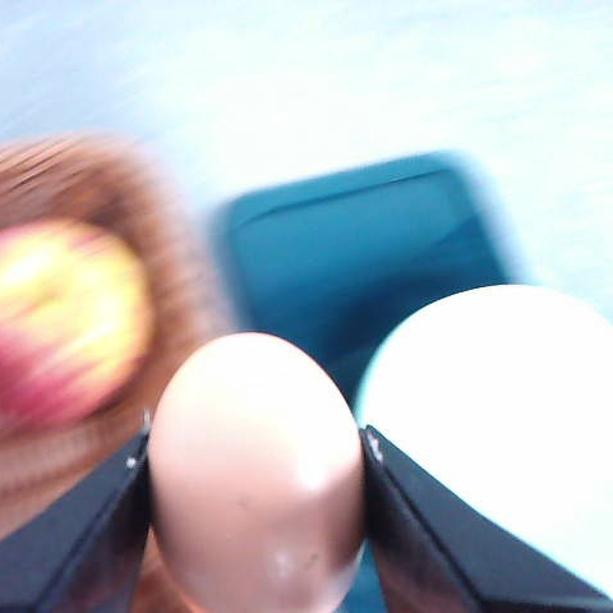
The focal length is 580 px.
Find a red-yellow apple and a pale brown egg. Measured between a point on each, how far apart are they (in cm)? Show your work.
Red-yellow apple: at (35, 328), depth ≈ 19.6 cm
Pale brown egg: at (256, 459), depth ≈ 10.3 cm
Difference across the image ≈ 7.8 cm
Depth difference = 19.6 - 10.3 = 9.3 cm
Distance = sqrt(difference across the image^2 + depth difference^2) = sqrt(7.8^2 + 9.3^2) = 12.1 cm
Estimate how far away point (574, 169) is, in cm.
38.9
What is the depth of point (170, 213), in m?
0.241
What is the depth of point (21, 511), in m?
0.240
